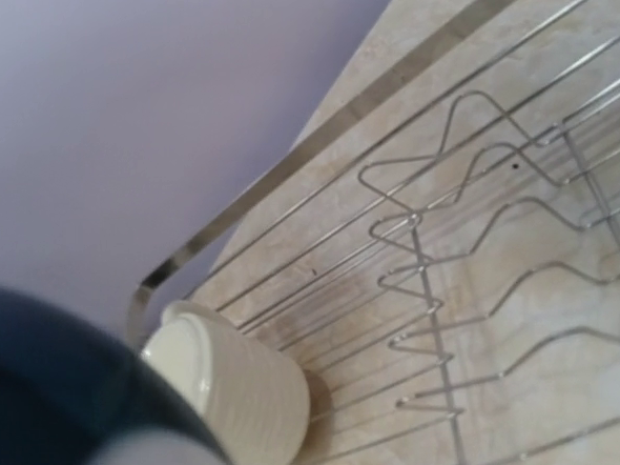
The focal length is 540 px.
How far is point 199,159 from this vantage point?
0.547 metres

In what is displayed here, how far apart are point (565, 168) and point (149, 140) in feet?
1.267

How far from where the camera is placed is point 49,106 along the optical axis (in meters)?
0.468

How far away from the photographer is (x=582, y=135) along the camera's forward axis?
29.4 cm

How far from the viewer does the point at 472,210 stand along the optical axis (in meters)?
0.336

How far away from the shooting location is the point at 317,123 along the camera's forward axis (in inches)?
20.70

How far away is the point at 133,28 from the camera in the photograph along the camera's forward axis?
0.468 metres

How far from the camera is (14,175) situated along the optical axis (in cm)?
48.0

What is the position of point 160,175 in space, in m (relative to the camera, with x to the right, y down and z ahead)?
(-0.154, -0.059, 0.538)

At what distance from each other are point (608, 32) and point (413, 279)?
207 mm

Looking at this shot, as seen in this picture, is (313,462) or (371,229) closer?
(313,462)

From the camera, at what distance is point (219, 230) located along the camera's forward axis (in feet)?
1.173

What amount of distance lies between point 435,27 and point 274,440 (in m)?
0.355

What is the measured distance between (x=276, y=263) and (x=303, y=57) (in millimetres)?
221

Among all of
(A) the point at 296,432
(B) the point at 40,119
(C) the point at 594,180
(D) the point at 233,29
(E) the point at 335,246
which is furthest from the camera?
(D) the point at 233,29

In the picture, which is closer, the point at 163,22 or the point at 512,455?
the point at 512,455

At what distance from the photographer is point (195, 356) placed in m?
0.301

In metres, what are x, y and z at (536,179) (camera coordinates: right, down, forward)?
(0.137, -0.032, 0.308)

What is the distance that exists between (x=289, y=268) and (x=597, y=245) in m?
0.264

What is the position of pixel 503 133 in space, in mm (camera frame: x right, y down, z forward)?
(129, -66, 341)

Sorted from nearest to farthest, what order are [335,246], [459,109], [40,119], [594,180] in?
[594,180], [459,109], [335,246], [40,119]

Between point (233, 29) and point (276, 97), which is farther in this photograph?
point (276, 97)

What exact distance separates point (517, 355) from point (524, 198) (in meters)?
0.094
